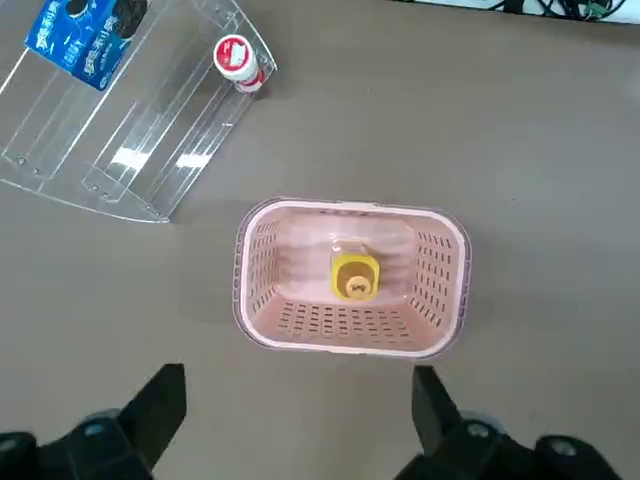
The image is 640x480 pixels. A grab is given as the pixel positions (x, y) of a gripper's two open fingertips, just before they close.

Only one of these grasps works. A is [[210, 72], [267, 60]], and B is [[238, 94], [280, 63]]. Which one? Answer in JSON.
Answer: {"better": "A", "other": "slips"}

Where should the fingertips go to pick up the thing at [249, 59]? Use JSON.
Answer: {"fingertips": [[215, 77], [260, 49]]}

